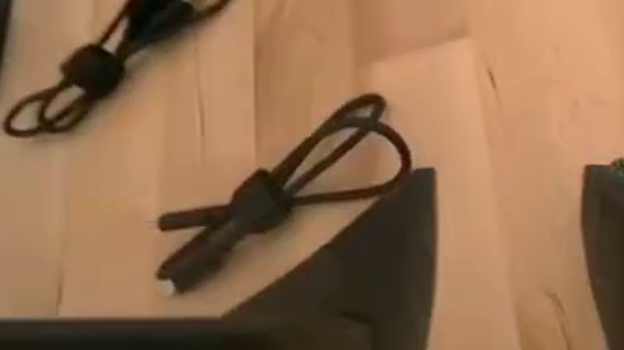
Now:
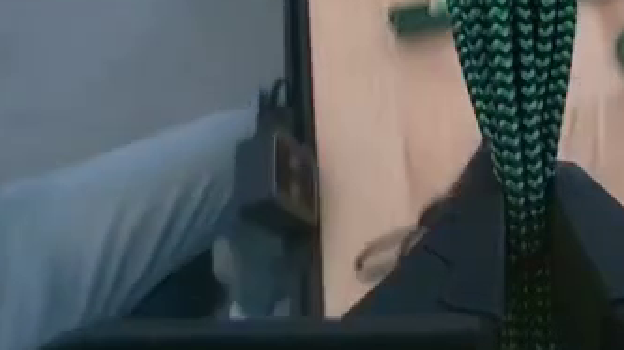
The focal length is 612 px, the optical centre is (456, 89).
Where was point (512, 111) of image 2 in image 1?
moved
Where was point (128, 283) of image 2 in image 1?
hidden
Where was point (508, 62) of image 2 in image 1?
moved
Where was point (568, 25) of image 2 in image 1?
moved
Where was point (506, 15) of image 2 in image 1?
moved
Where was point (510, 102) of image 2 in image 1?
moved
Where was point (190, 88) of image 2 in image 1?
out of view
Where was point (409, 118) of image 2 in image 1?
out of view
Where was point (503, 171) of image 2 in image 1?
on the gripper
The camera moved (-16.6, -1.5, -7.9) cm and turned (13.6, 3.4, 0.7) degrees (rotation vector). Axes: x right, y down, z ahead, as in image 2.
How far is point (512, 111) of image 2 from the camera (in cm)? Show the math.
Match in image 1: it moved, so can't triangulate
Depth ≈ 9.7 cm
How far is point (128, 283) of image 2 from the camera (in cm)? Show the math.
Match in image 1: hidden, so can't triangulate
Depth ≈ 70.8 cm
